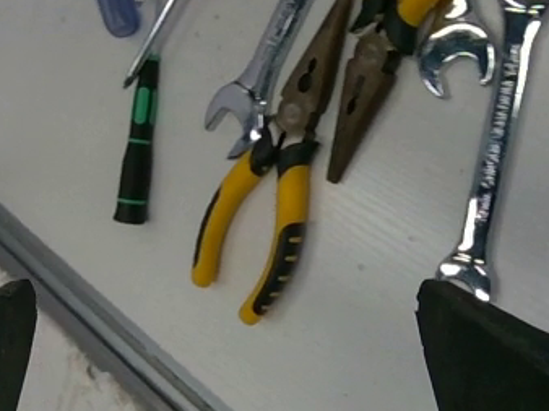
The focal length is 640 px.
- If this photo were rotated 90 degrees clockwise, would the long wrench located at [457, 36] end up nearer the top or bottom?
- bottom
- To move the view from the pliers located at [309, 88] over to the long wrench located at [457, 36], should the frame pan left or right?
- right
